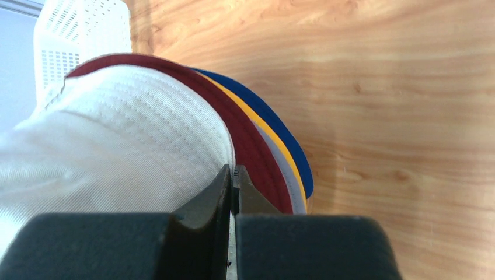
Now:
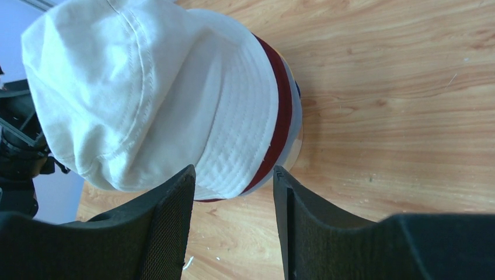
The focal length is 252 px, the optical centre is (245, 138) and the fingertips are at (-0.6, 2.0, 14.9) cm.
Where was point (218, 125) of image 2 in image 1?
out of view
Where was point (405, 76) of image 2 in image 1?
[438, 143]
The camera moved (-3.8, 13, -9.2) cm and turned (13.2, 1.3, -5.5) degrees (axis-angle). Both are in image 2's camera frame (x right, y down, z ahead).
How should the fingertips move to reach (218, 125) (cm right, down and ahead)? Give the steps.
Same point in image 1: out of view, so can't triangulate
Depth ≈ 19.0 cm
Right of the camera = (x - centre x) * depth / focal length = (218 - 245) * 19.0 / 252 = -2.0 cm
Down from the camera = (y - centre y) * depth / focal length = (125 - 138) * 19.0 / 252 = -1.0 cm
From the fingertips = (right, down, depth) - fingertips = (-2.0, -1.0, 19.0) - (-0.6, 2.0, 14.9) = (-1.4, -3.0, 4.1) cm
Is that point where the fingertips would close? no
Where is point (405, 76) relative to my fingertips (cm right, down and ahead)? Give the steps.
Same point in image 1: (438, 143)
Lens distortion: small
Corrected for the turn = (438, 143) rotated by (-13.2, -1.3, 5.5) degrees = (432, 221)
Parallax in y = 221 - 76 = 145 px
Pixels from centre = 221 - 138 = 83 px
Depth = (focal length * move down - pixels from centre * move ahead) / parallax = (252 * 13 - 83 * (-9.2)) / 145 = (3276 - (-763.6)) / 145 = 4039.6 / 145 = 27.9 cm
Right of the camera ≈ 18.1 cm
Down from the camera ≈ -7.0 cm
From the fingertips = (right, down, depth) - fingertips = (18.1, -7.0, 27.9) - (-0.6, 2.0, 14.9) = (18.7, -9.0, 13.0) cm
Is that point where the fingertips would close? no
